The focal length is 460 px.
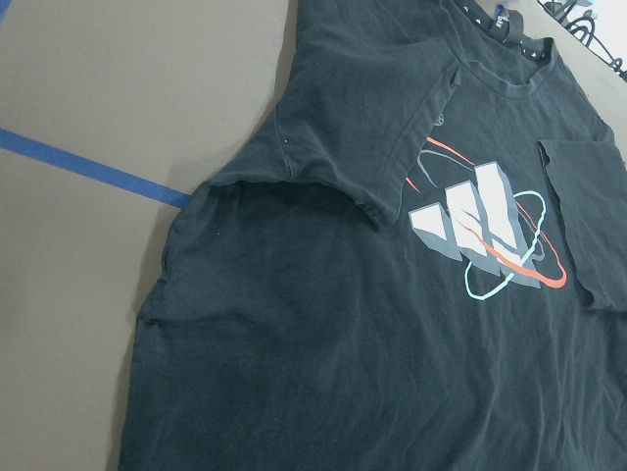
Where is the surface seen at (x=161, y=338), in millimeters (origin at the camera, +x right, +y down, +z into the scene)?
(-84, 55, 252)

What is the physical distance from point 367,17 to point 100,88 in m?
0.232

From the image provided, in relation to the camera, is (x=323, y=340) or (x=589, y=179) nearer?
(x=323, y=340)

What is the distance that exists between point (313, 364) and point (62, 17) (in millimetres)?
256

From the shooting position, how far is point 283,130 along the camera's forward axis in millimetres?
310

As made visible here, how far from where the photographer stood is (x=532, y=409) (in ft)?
1.293

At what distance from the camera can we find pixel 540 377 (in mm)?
410

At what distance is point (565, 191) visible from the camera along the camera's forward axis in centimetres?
50.2

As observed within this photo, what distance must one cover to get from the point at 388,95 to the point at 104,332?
0.274m

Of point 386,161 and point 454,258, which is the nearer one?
point 386,161

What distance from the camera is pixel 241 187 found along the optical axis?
0.297m

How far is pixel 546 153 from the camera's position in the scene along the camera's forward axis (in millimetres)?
499

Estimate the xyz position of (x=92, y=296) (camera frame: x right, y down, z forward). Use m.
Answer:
(-0.117, 0.031, 0.241)

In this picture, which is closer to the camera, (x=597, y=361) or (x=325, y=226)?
(x=325, y=226)

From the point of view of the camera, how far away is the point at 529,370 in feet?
1.330

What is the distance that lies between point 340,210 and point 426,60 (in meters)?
0.179

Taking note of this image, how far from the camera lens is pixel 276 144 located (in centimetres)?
30.2

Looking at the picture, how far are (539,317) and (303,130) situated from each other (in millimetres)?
288

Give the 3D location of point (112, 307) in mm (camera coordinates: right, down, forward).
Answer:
(-109, 37, 245)

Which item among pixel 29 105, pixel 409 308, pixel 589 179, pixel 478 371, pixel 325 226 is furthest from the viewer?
pixel 589 179

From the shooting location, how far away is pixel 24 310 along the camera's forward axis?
0.224m

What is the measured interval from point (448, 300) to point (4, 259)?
0.988 feet

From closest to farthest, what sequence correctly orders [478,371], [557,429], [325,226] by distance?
[325,226] → [478,371] → [557,429]
